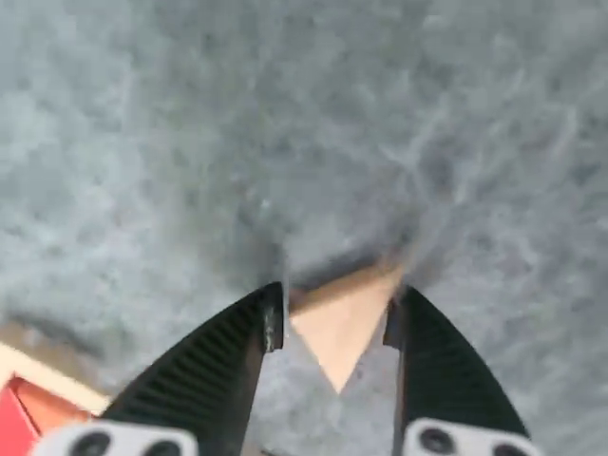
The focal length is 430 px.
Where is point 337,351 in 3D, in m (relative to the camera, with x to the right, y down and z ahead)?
(0.007, 0.036, 0.126)

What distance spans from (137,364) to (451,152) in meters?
0.114

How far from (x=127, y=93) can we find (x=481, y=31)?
8.1cm

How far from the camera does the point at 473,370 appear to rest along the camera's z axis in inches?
3.62

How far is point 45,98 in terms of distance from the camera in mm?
104

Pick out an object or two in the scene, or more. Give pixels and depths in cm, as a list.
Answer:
- tan triangle (341, 327): 12.2 cm

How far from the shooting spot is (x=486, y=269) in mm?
119

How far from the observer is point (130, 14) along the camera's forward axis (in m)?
0.095

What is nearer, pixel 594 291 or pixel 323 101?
pixel 323 101

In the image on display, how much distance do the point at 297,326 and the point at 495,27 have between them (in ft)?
0.288

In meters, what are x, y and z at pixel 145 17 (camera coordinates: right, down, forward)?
(-0.037, -0.047, 0.095)

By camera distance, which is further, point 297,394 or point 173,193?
point 297,394

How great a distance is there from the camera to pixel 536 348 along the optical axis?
0.425 ft

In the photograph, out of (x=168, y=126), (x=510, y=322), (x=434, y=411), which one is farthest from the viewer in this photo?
(x=510, y=322)

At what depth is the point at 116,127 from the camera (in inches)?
4.17

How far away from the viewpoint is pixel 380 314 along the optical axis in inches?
4.78

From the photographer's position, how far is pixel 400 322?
111mm

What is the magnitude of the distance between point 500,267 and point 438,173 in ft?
0.112
